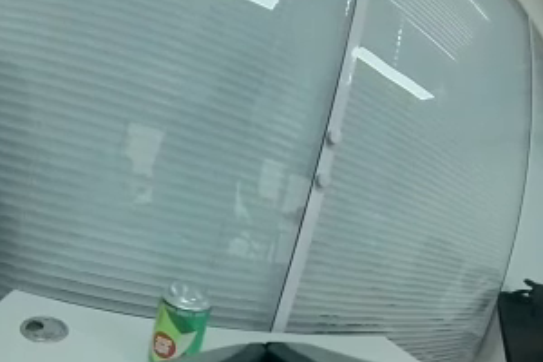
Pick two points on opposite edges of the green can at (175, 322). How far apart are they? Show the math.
Physical size ≈ 6.0 cm
Edge pixels: (155, 318), (205, 330)
Size in pixels = √((205 - 155)² + (330 - 318)²) = 51 px
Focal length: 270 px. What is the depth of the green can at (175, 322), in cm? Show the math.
Depth = focal length × physical size / size in pixels = 270 × 6.0 / 51 = 31.8 cm
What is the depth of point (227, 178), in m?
0.51
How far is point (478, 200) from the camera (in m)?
0.82
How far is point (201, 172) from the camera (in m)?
0.50
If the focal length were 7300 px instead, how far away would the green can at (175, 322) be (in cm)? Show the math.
Depth = focal length × physical size / size in pixels = 7300 × 6.0 / 51 = 858.8 cm
